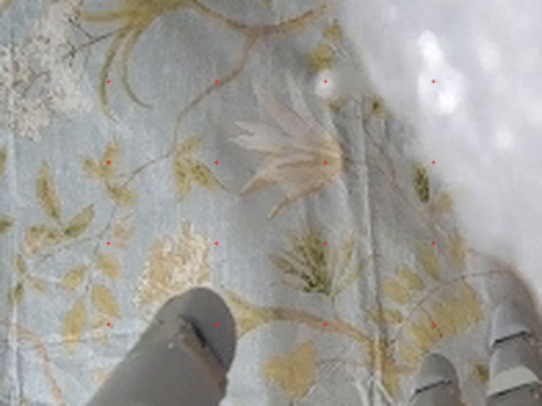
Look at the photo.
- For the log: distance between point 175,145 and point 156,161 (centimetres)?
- 2.2 cm
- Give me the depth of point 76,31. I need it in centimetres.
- 65.7 cm
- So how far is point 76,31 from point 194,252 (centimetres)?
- 23.6 cm
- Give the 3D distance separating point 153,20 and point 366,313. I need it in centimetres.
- 32.4 cm
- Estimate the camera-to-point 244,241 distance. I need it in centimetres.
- 54.0 cm
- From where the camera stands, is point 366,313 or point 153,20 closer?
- point 366,313
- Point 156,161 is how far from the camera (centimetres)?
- 59.2 cm
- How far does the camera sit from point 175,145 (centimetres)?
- 58.8 cm
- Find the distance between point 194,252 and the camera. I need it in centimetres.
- 55.5 cm
